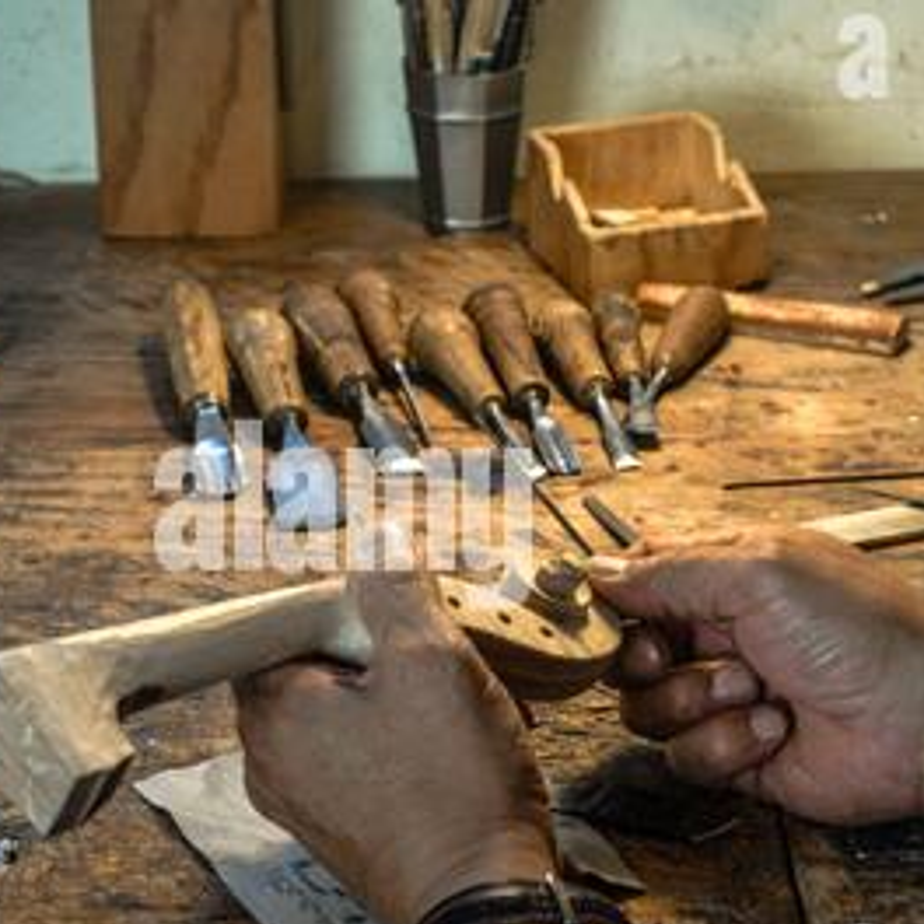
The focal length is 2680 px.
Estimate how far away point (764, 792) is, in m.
1.088
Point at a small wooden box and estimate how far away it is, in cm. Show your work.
Location: (645, 204)
Edges: (530, 183), (768, 229)
Size in the image = √((768 − 530)² + (229 − 183)²) = 242 px
Physical size ≈ 14.4 cm
Depth = focal length × physical size / size in the image = 2680 × 14.4 / 242 = 159.5 cm
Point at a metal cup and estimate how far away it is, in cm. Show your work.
Location: (467, 145)
Edges: (467, 75), (467, 229)
Size in the image = 229 − 75 = 154 px
Physical size ≈ 9.5 cm
Depth = focal length × physical size / size in the image = 2680 × 9.5 / 154 = 165.3 cm
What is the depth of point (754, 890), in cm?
104.0
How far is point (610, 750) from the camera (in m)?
1.119
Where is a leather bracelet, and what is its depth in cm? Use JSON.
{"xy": [512, 915], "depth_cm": 98.4}
